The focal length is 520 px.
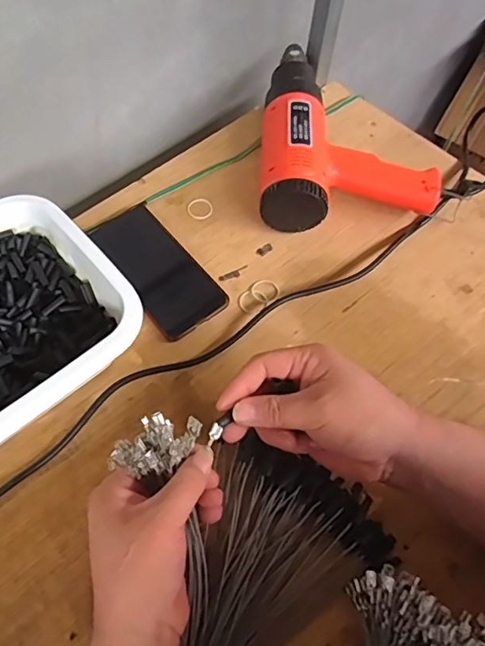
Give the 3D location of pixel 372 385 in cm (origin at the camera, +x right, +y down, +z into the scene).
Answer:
(9.2, 4.5, 38.9)

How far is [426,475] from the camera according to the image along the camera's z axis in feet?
1.267

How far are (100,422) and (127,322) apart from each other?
10.1 centimetres

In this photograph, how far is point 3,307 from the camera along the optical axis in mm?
480

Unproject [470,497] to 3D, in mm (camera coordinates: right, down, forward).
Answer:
(158, 122, 386)

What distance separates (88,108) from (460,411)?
502 millimetres

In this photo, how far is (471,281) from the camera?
565 mm

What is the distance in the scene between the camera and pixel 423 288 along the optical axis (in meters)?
0.557

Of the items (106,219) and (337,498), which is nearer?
(337,498)

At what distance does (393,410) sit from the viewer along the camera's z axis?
37.9 centimetres

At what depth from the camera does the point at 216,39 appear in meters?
0.660

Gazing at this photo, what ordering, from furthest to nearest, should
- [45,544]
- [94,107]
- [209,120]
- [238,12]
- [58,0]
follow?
[209,120]
[238,12]
[94,107]
[58,0]
[45,544]

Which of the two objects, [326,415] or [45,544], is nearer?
[326,415]

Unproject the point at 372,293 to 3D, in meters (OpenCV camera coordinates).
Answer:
(0.130, -0.031, 0.549)

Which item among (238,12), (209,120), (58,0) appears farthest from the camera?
(209,120)

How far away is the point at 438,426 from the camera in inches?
14.95

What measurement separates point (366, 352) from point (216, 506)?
8.61 inches

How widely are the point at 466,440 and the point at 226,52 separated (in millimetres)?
568

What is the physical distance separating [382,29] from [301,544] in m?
0.900

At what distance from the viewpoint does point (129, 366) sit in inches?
19.61

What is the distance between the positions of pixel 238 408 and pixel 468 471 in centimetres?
16.0

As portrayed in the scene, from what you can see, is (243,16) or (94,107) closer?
(94,107)

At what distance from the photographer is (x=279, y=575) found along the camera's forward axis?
0.413 meters
